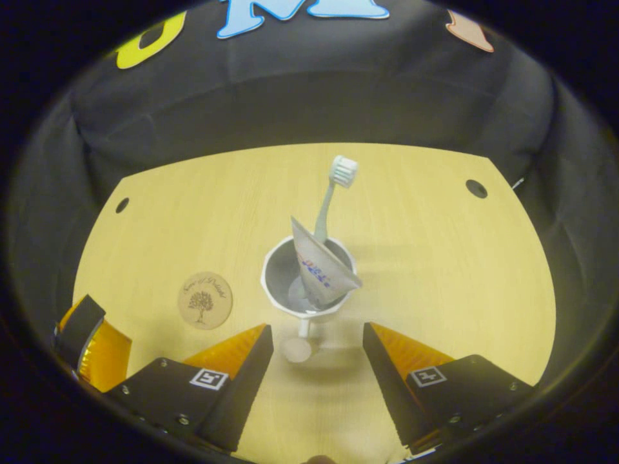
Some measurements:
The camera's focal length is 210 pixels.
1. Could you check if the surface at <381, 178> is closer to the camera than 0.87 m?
yes
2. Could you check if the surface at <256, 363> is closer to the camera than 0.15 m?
yes
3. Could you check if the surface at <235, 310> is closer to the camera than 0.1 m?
no
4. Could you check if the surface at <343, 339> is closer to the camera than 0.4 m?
yes
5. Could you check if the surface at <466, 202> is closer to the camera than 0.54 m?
yes
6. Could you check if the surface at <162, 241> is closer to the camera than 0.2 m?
no
